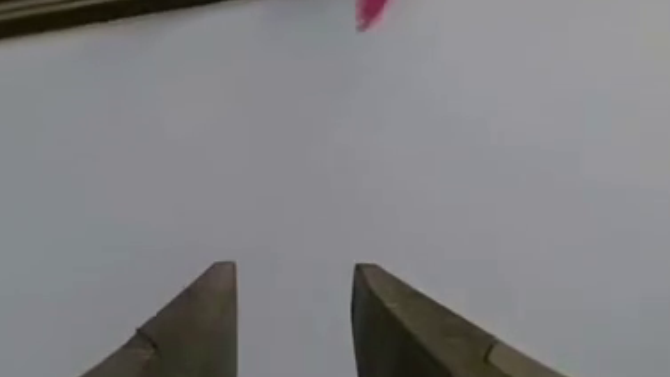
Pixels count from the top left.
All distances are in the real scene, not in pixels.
(1) How far is the point at [276, 376] located from the point at [592, 105]? Tell me briefly.
Solution: Around 31.6 centimetres, point to point.
(2) How far is the point at [622, 22] located from the point at [249, 57]? Tell me briefly.
Solution: Around 32.4 centimetres, point to point.
(3) How far is the point at [455, 237] located from the point at [569, 116]? Tell me briefly.
Solution: Around 15.0 centimetres, point to point.
(4) Find the distance between the point at [622, 22] and the camera. Tell me briefly.
Solution: Roughly 53.1 centimetres from the viewpoint.
(5) the depth at the point at [592, 105]? Answer in a sentence.
Solution: It's roughly 45.9 centimetres from the lens.
(6) Order the point at [455, 237] and the point at [249, 57] by distance to the camera: which is closest? Answer in a sentence.
Solution: I'd say the point at [455, 237].
(7) quick check: the point at [569, 116] or the point at [276, 376] closer to cam? Answer in a sentence.
Solution: The point at [276, 376] is closer to the camera.
(8) From this vantage point, how far off is the point at [471, 54]? Tell me briefly.
Solution: Approximately 48.2 centimetres.
